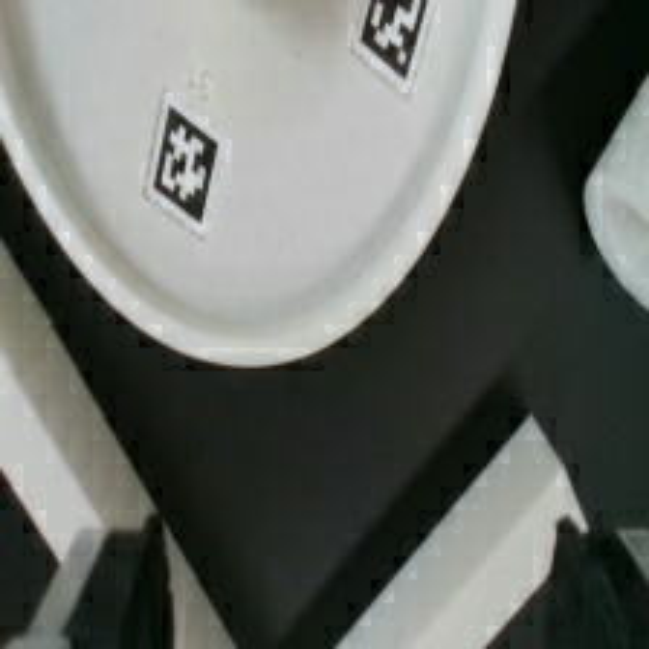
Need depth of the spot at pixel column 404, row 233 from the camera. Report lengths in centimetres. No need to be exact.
19 centimetres
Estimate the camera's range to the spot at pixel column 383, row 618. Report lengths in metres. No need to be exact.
0.20 metres
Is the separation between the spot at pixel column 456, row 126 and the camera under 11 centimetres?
Nope
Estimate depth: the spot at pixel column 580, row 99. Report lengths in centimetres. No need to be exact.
19 centimetres
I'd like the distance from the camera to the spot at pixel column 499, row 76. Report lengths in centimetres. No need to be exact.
18 centimetres
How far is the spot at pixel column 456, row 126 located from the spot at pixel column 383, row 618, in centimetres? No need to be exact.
12 centimetres
